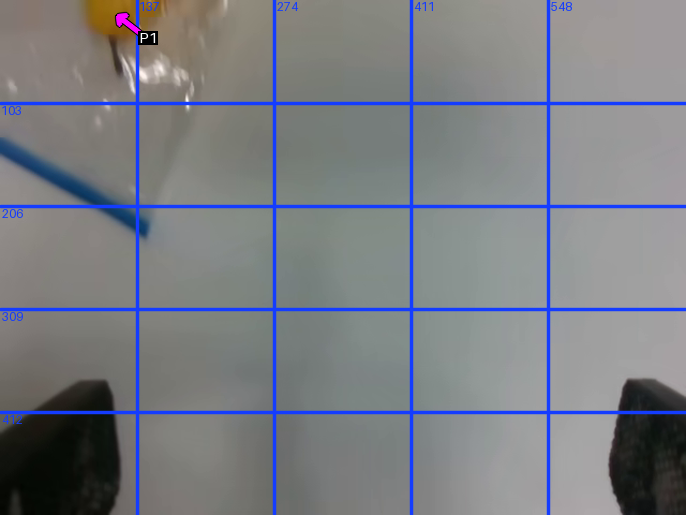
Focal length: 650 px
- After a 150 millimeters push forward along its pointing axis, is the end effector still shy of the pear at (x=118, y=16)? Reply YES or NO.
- YES
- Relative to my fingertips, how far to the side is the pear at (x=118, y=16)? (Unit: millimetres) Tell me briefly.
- 122 millimeters left.
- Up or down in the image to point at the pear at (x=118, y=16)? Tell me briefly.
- Looks like up.
